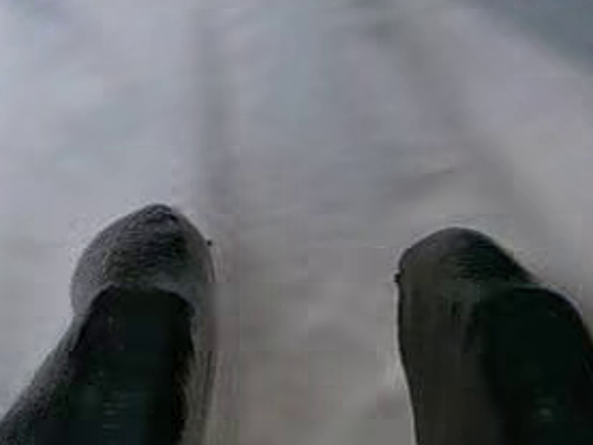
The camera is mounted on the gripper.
[request] Of the point at (433, 266) and the point at (146, 407), is the latter farther from the camera?
[reply] Nope
[request] How far is the point at (133, 307) to the point at (557, 332), in millimetres? Tell me briefly.
[reply] ~35 mm
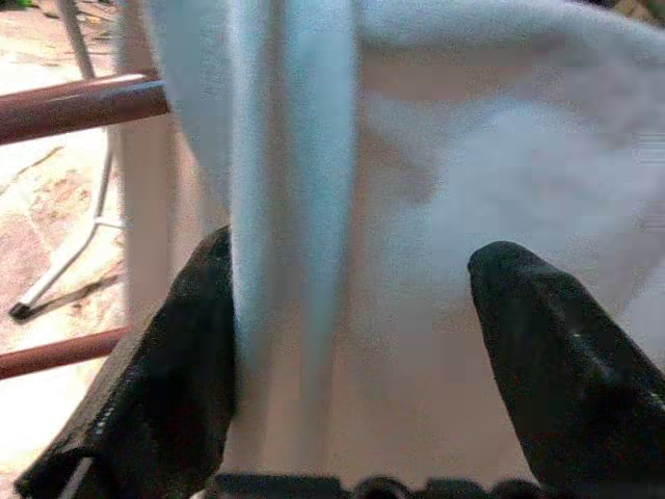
[request] Of the point at (242, 116) and the point at (450, 283), is the latter farther from the camera?
[reply] Yep
[request] How far is the point at (302, 300) to the point at (269, 130), in millimetres? Tell me briefly.
[reply] ~32 mm
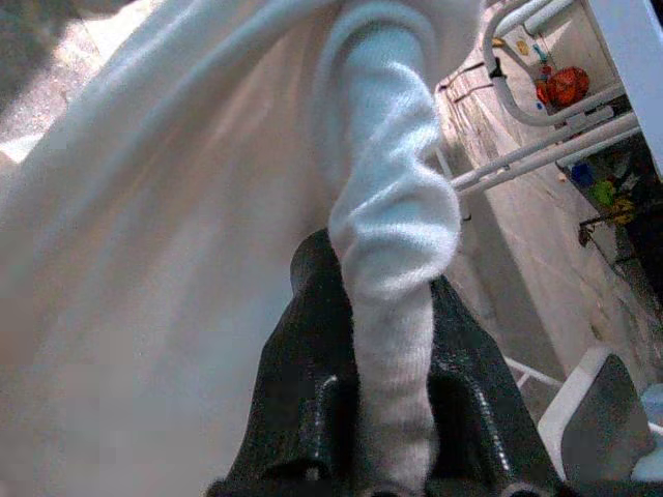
[request] Of the point at (436, 35) and the point at (113, 24), is the latter farther from the camera?
[reply] Yep
[request] How far is the point at (353, 314) to the point at (436, 35), in millimetres? Tell me briefly.
[reply] ~50 mm
